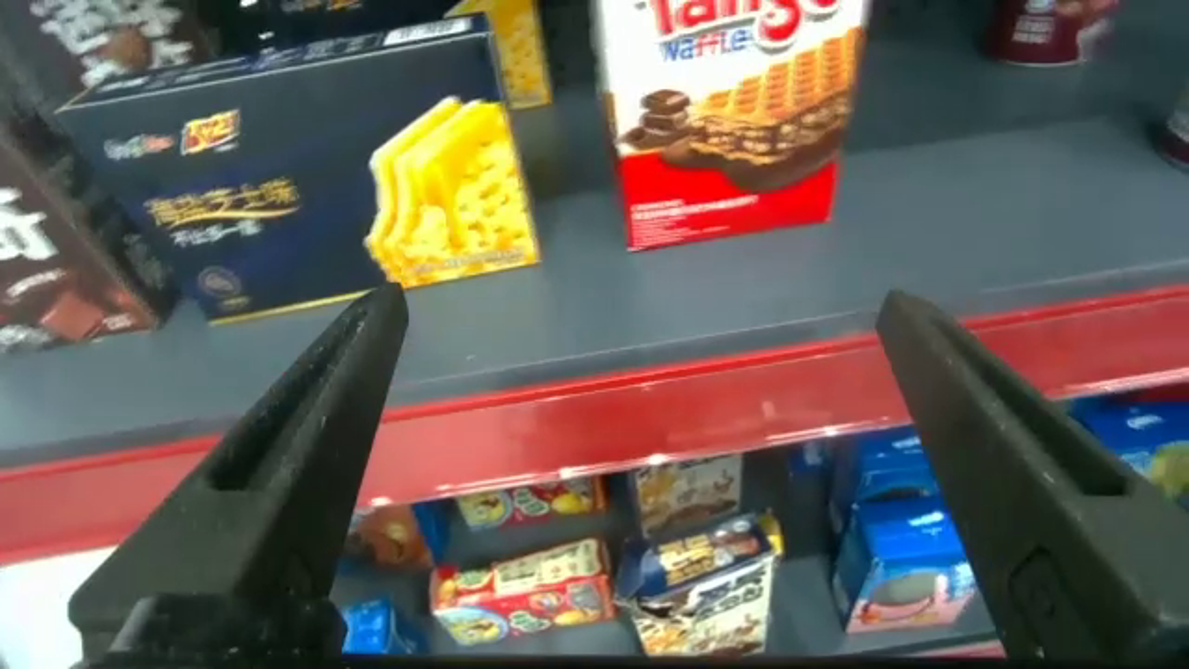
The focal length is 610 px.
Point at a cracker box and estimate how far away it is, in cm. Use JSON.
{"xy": [729, 71], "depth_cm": 23.3}
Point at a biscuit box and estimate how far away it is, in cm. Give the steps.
Position in the image: (316, 186)
Endpoints: (127, 208), (511, 138)
Apparent size = √((511 − 127)² + (208 − 138)²) = 390 px
True size ≈ 16.0 cm
Distance from the camera = focal length × true size / apparent size = 610 × 16.0 / 390 = 25.0 cm
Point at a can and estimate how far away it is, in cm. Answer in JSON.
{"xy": [1046, 34], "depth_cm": 36.9}
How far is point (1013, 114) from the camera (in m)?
0.34
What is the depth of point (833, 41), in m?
0.23
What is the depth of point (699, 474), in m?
0.59
